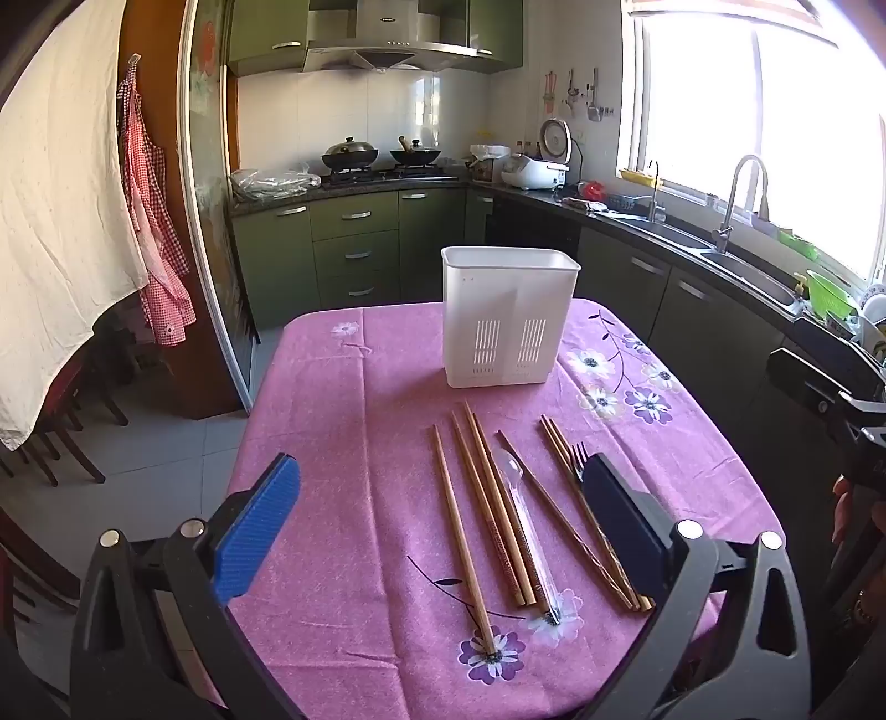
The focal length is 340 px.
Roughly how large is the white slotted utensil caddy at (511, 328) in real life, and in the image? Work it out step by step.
Real size ≈ 16.3 cm
Edges: (510, 247), (513, 383)
Size in the image = √((513 − 510)² + (383 − 247)²) = 136 px
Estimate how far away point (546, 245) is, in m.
1.294
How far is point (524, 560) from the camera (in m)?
0.237
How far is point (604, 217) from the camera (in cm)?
104.1
